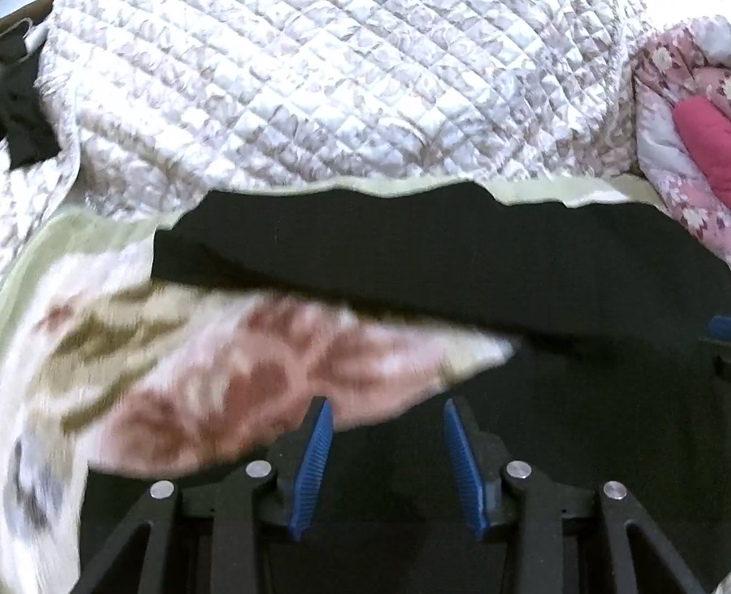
<question>Distance of point [309, 199] from the lens, in cm? Leave out the unit.</question>
<answer>30.6</answer>
<question>The white quilted cover near [310, 69] — depth, in cm? Leave out the unit.</question>
<answer>31.7</answer>
<question>depth of point [344, 497]
Give it in cm. Leave out the unit.</question>
<answer>13.7</answer>
<question>Based on this photo, what's the distance between the floral blanket near [174, 368] and the white quilted cover near [310, 69], in cm? Leave out the unit.</question>
<answer>33.6</answer>
<question>The floral blanket near [174, 368] — depth, in cm? Leave out the unit.</question>
<answer>20.7</answer>
<question>Please tell me the depth of point [497, 531] as seen from the camera. Give it in cm. Leave out the unit.</question>
<answer>5.9</answer>
<question>I want to know how far point [446, 555] is from the camera. Give it in cm. Leave out the unit.</question>
<answer>11.2</answer>
